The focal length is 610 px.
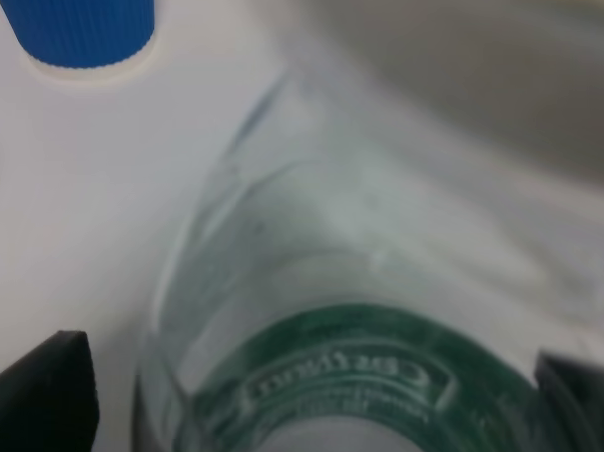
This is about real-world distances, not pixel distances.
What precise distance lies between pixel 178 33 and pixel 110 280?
16.5cm

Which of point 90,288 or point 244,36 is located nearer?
point 90,288

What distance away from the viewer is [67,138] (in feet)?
0.90

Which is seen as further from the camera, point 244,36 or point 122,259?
point 244,36

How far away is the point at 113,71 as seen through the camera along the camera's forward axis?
307 millimetres

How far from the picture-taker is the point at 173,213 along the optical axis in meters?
0.25

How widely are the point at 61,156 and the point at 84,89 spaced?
0.153 feet

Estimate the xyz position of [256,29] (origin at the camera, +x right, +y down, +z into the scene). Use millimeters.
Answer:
(-25, -109, 341)

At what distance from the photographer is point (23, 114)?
0.28 metres

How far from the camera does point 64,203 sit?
0.816 feet

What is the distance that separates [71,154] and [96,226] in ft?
0.15

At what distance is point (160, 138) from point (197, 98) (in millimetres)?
34

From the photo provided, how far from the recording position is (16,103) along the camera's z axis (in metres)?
0.29

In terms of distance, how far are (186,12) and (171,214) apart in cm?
15.0

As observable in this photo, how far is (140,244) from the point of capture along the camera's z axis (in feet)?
0.78

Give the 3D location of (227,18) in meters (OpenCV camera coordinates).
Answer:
(-0.042, -0.117, 0.346)

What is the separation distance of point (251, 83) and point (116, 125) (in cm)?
7.1

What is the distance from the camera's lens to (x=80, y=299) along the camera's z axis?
8.62 inches

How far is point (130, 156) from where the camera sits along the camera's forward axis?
0.27 meters

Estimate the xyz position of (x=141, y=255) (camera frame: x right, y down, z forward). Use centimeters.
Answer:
(-6.1, 1.1, 23.4)
